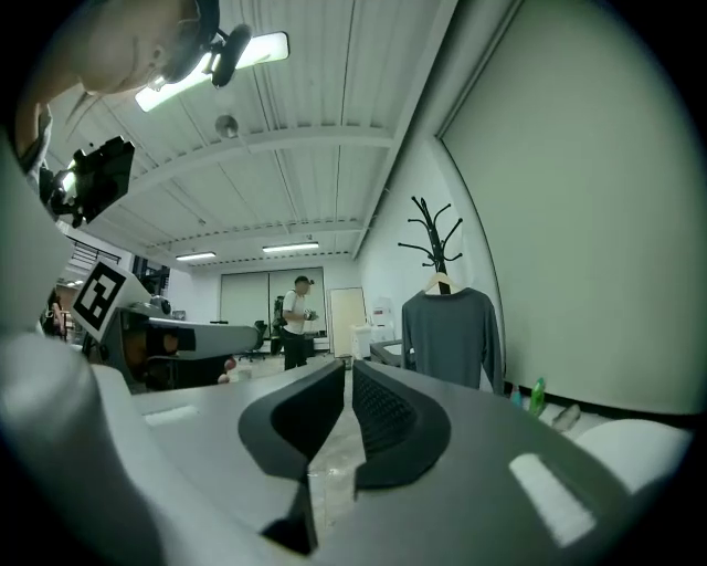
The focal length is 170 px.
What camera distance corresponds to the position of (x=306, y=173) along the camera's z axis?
200.6 centimetres

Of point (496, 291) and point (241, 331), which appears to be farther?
point (496, 291)

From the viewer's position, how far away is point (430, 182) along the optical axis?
4.181 ft

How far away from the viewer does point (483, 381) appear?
0.628m

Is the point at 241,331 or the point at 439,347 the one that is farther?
the point at 439,347

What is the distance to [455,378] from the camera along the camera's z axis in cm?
66.6

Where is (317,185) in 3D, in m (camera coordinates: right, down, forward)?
(-0.532, -1.415, 2.269)

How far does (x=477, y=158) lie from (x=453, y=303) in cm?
110.5

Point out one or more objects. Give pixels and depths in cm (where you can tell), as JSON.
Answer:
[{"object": "black coat rack", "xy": [432, 239], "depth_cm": 89.7}, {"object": "pale hanger", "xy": [434, 286]}]

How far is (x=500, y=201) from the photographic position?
0.812 m

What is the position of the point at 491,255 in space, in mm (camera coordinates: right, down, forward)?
(969, -168, 971)

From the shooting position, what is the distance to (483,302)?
0.642m

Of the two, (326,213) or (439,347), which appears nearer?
(439,347)

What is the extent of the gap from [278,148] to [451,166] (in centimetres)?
163.4

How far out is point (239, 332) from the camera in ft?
0.425

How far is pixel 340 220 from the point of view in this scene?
132.52 inches

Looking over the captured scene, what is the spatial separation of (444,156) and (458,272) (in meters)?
1.028

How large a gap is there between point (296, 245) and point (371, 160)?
2298 millimetres
